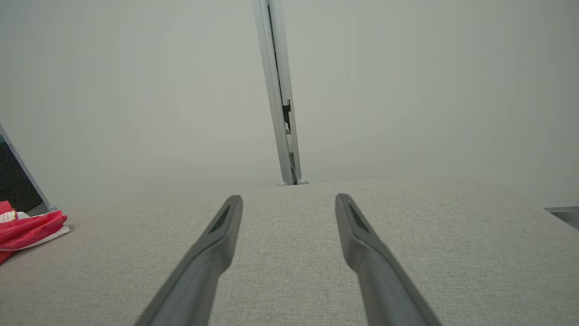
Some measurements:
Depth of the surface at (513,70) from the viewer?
Somewhere near 60.7 cm.
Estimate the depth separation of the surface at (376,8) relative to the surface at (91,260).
28.1 cm, approximately.
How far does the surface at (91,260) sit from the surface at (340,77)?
Roughly 66.3 cm.
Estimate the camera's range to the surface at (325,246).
Looks like 28.4 cm.
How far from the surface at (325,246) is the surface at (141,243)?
Roughly 27.4 cm in a straight line.
